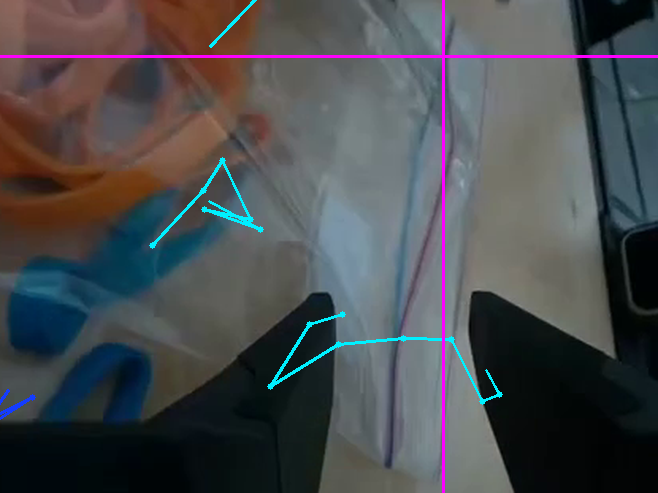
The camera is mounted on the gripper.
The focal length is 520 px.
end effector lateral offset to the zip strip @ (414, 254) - Right by 0.6 centimetres
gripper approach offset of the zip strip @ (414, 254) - 4.9 centimetres
